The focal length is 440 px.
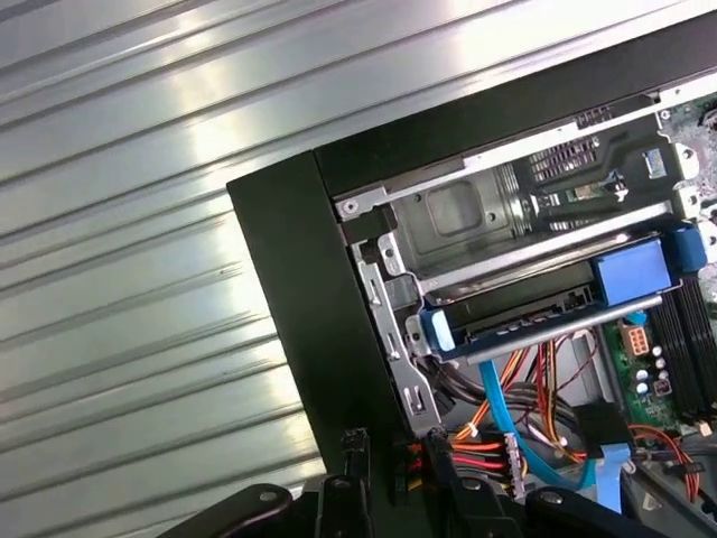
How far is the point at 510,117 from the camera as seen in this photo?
0.521ft

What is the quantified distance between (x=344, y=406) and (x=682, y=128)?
309 mm

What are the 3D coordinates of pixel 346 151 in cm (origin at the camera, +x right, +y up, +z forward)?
(-0.4, 4.5, 16.1)

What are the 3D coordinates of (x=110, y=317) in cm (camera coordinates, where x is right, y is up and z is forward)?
(-19.6, -3.4, 34.7)

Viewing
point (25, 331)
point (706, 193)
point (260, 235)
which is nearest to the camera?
point (260, 235)

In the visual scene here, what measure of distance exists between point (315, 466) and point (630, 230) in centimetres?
28.1

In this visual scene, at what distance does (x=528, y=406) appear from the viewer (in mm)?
284

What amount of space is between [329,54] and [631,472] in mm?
359

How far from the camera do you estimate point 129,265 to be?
13.55 inches

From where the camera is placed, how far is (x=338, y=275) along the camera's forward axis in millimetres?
166

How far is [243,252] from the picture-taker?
1.121ft

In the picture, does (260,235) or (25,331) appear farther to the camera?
(25,331)

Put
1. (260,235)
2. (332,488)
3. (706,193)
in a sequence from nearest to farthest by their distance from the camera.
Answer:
(332,488)
(260,235)
(706,193)

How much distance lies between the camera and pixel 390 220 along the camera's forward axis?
16.9 centimetres

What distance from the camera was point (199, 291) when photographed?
0.345 m

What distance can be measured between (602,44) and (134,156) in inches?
14.17

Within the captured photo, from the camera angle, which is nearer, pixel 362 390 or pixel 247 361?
pixel 362 390

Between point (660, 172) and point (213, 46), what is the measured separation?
11.99 inches

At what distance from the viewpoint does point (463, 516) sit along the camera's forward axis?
9.4 centimetres

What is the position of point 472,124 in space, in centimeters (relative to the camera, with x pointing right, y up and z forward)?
(4.1, 5.4, 15.9)

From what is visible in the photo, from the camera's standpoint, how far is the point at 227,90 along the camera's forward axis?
332 millimetres

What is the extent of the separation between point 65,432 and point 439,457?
35.3cm

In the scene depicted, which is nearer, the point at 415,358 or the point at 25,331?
the point at 415,358
